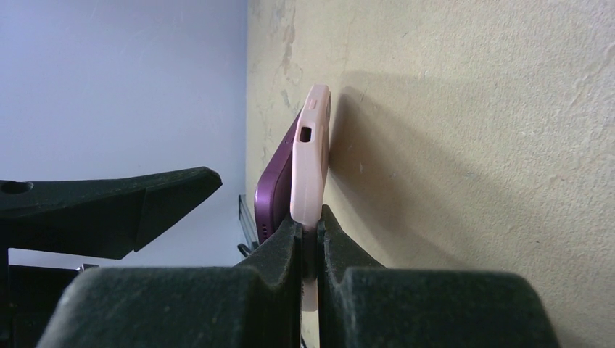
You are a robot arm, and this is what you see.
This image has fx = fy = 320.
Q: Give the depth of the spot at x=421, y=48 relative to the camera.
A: 15.5 centimeters
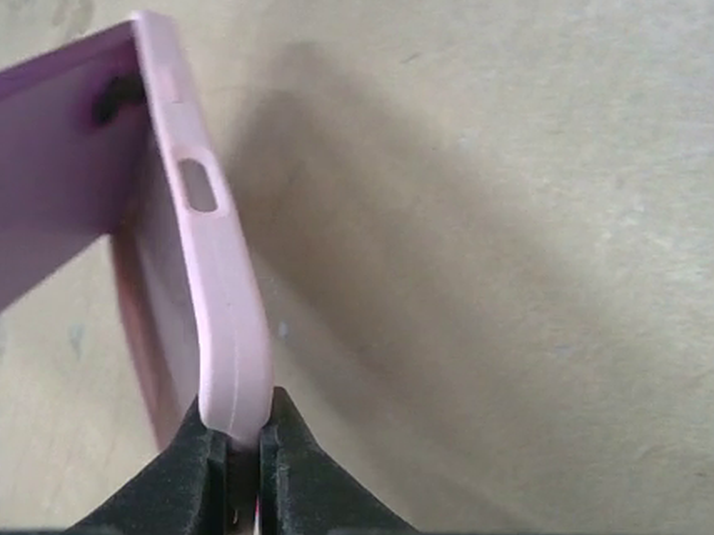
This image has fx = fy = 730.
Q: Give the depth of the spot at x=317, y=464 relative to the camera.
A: 9.9 centimeters
